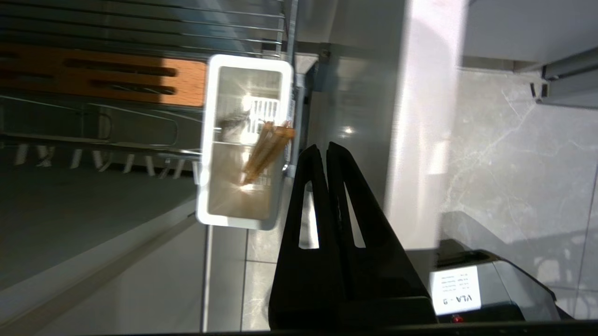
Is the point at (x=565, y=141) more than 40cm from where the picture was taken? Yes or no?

yes

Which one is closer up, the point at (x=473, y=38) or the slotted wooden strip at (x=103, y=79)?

the slotted wooden strip at (x=103, y=79)

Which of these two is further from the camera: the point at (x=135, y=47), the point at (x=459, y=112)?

the point at (x=459, y=112)

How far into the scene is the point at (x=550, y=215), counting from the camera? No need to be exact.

85cm

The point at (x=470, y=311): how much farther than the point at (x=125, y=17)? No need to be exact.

32cm

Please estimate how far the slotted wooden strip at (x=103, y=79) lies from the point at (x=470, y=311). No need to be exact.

78cm

